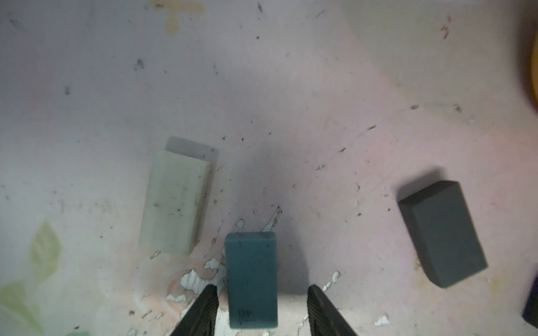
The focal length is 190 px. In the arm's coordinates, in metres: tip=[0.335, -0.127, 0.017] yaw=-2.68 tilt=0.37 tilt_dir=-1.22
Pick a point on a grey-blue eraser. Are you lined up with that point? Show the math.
Grey-blue eraser: at (251, 249)
Where the gripper would land: (264, 282)
Offset right in the image ≈ -0.006 m
Offset up in the image ≈ 0.019 m
Image right, in the arm's axes = (cos(yaw), sin(yaw)) = (cos(-2.68), sin(-2.68)) = (-0.895, -0.445)
Image up, in the arm's axes = (-sin(yaw), cos(yaw)) = (0.445, -0.895)
Move = offset right × image right + offset up × image up = -0.006 × (-0.895, -0.445) + 0.019 × (0.445, -0.895) = (0.014, -0.014) m
Target = tip + move = (0.335, -0.127) + (0.014, -0.014) = (0.349, -0.141) m
Distance to move = √(0.014² + (-0.014)²) = 0.01980 m
Lined up (within 0.02 m)? 0.01980 < 0.02, so yes
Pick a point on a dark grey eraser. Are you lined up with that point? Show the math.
Dark grey eraser: at (436, 216)
Where the gripper would land: (264, 282)
Offset right in the image ≈ 0.083 m
Offset up in the image ≈ 0.032 m
Image right, in the arm's axes = (cos(yaw), sin(yaw)) = (cos(-2.68), sin(-2.68)) = (-0.895, -0.445)
Image up, in the arm's axes = (-sin(yaw), cos(yaw)) = (0.445, -0.895)
Move = offset right × image right + offset up × image up = 0.083 × (-0.895, -0.445) + 0.032 × (0.445, -0.895) = (-0.060, -0.066) m
Target = tip + move = (0.335, -0.127) + (-0.060, -0.066) = (0.275, -0.193) m
Distance to move = √((-0.060)² + (-0.066)²) = 0.089 m
Lined up (within 0.02 m)? 0.089 ≥ 0.02, so no
